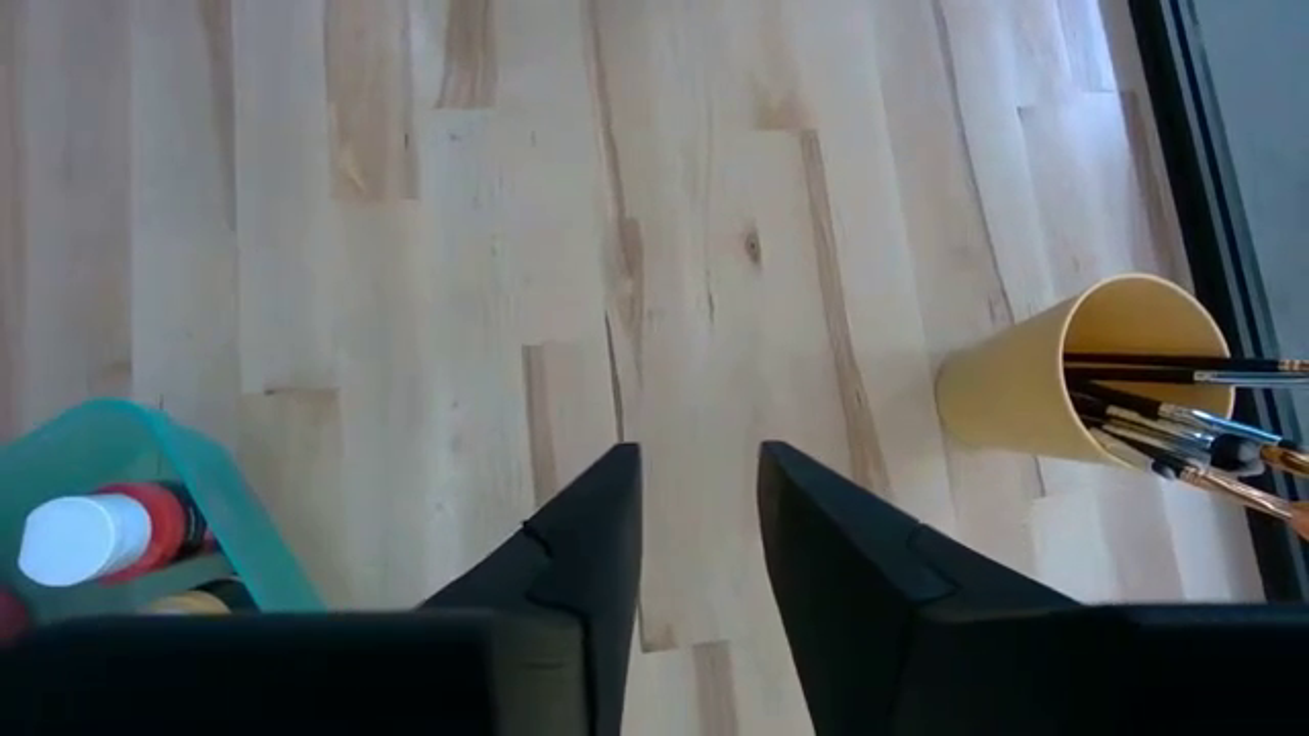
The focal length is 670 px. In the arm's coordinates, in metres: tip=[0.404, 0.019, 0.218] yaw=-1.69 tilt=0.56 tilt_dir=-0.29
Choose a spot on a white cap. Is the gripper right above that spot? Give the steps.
White cap: at (84, 530)
Where the gripper would land: (625, 486)
Gap right in the image ≈ -0.174 m
Gap up in the image ≈ -0.015 m
Image right, in the arm's axes = (cos(yaw), sin(yaw)) = (cos(-1.69), sin(-1.69)) = (-0.119, -0.993)
Image up, in the arm's axes = (-sin(yaw), cos(yaw)) = (0.993, -0.119)
Move = gap right × image right + gap up × image up = -0.174 × (-0.119, -0.993) + (-0.015) × (0.993, -0.119) = (0.006, 0.175) m
Target = tip + move = (0.404, 0.019) + (0.006, 0.175) = (0.410, 0.194) m
Length of the move = √(0.006² + 0.175²) = 0.175 m
Lined up (within 0.02 m)? 0.175 ≥ 0.02, so no
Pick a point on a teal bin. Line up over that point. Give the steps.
Teal bin: at (115, 440)
Where the gripper would land: (625, 486)
Gap right in the image ≈ -0.214 m
Gap up in the image ≈ 0.018 m
Image right, in the arm's axes = (cos(yaw), sin(yaw)) = (cos(-1.69), sin(-1.69)) = (-0.119, -0.993)
Image up, in the arm's axes = (-sin(yaw), cos(yaw)) = (0.993, -0.119)
Move = gap right × image right + gap up × image up = -0.214 × (-0.119, -0.993) + 0.018 × (0.993, -0.119) = (0.043, 0.210) m
Target = tip + move = (0.404, 0.019) + (0.043, 0.210) = (0.447, 0.229) m
Length of the move = √(0.043² + 0.210²) = 0.214 m
Lined up before the move (within 0.02 m)? 0.214 ≥ 0.02, so no
